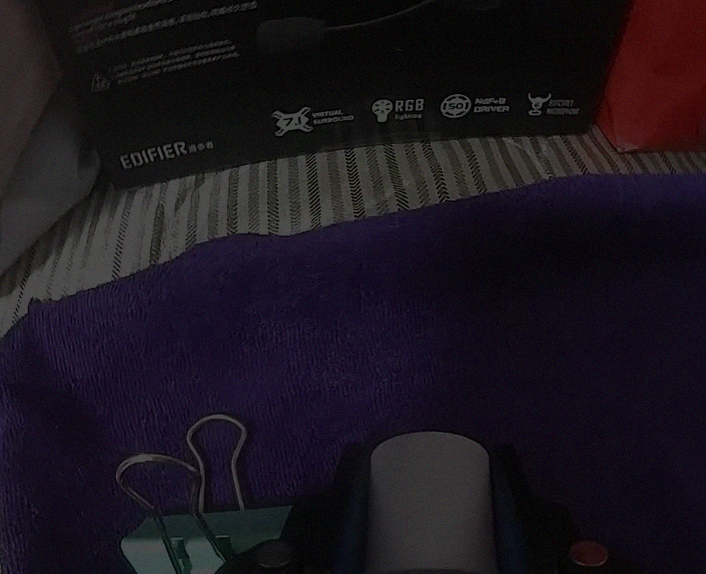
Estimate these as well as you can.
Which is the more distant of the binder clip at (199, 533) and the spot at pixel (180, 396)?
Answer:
spot at pixel (180, 396)
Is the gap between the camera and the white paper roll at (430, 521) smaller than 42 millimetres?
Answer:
No
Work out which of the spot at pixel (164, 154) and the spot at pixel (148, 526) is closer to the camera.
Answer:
spot at pixel (148, 526)
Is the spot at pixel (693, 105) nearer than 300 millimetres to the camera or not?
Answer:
Yes
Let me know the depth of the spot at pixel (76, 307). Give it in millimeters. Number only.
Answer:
121
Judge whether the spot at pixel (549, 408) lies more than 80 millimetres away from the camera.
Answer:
Yes
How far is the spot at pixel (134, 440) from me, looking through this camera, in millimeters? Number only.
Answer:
123
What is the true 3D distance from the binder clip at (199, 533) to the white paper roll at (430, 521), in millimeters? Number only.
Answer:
51
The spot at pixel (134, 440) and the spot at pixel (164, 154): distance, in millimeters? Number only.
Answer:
113
